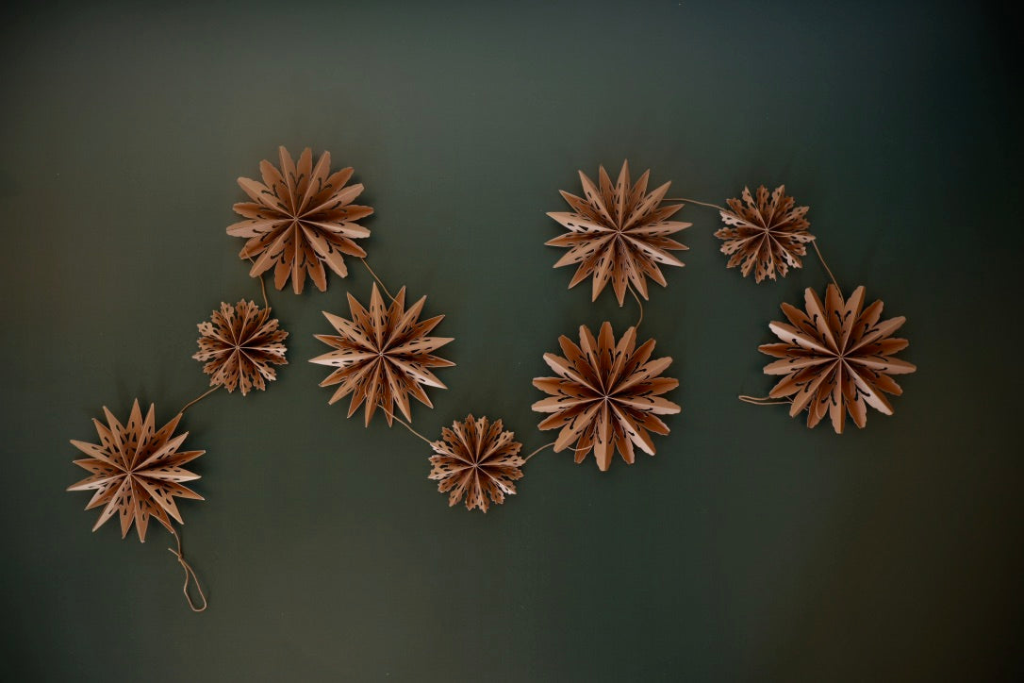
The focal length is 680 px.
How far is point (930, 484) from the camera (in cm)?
68.2
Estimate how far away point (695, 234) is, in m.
0.68
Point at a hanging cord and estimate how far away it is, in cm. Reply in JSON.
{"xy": [188, 575], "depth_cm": 67.3}
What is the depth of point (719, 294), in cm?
67.8
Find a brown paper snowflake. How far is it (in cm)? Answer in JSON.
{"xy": [836, 358], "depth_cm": 65.6}
